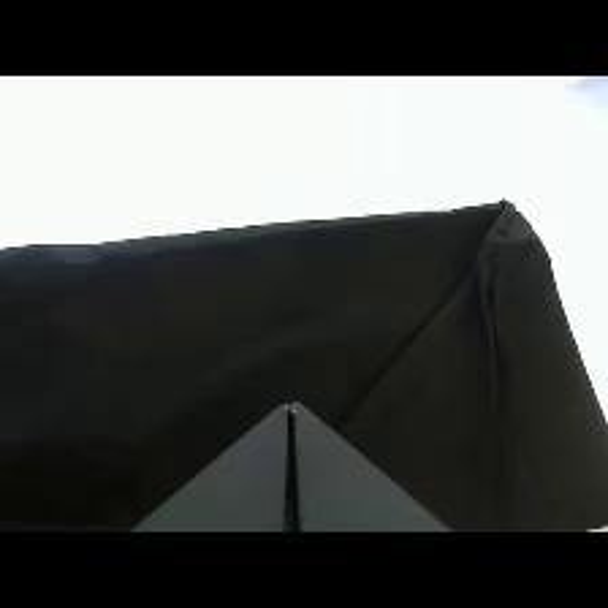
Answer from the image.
Prompt: Please tell me the depth of pixel x=555, y=196 as seen from the camera. Report lengths in mm. Roughly is fine. Format: JSON
Response: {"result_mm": 497}

Prompt: pixel x=375, y=107 vs pixel x=88, y=232, which is further away
Format: JSON
Response: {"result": "pixel x=375, y=107"}

Prompt: please estimate depth for pixel x=571, y=297
Report lengths in mm. Roughly is fine. Format: JSON
Response: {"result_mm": 474}

Prompt: Next, the distance between pixel x=571, y=297 and pixel x=55, y=128. Report lengths in mm. Roughly is fine. Format: JSON
Response: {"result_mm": 375}

Prompt: Pixel x=346, y=183 is less than 200 millimeters from camera, true? Format: JSON
Response: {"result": false}

Prompt: Find the depth of pixel x=55, y=128. Report lengths in mm. Roughly is fine. Format: JSON
Response: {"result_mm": 419}

